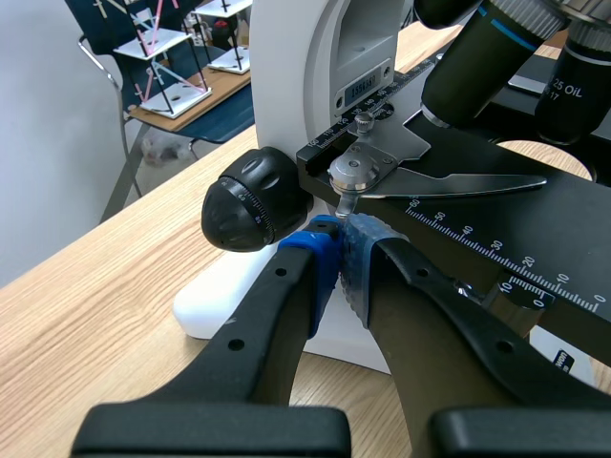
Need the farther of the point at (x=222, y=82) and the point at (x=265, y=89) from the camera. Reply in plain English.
Of the point at (x=222, y=82) and the point at (x=265, y=89), the camera is farther from the point at (x=222, y=82).

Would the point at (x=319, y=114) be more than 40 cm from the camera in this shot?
no

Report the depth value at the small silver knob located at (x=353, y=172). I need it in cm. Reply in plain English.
In this image, the depth of the small silver knob located at (x=353, y=172) is roughly 14.0 cm.

